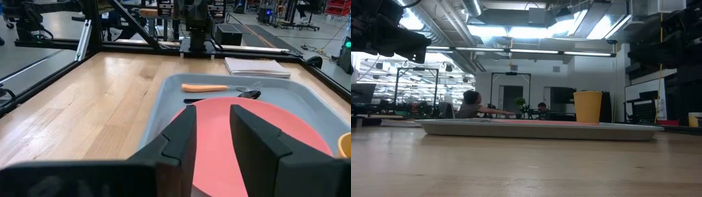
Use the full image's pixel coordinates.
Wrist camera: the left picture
Prompt: How far is the plate seen at x=216, y=135 displaced vertically from the end effector's aim, in the end effector frame, in centimetres? Tell me briefly.
Response: 15.6 centimeters down in the wrist view.

Prompt: Let me know the depth of the plate seen at x=216, y=135. Answer in centimetres. Tell me briefly.
Response: About 35.4 centimeters.

Prompt: Sideways move to line up with the plate seen at x=216, y=135, please. Answer in centimetres. Tell me briefly.
Response: Approximately 2.3 centimeters to the right.

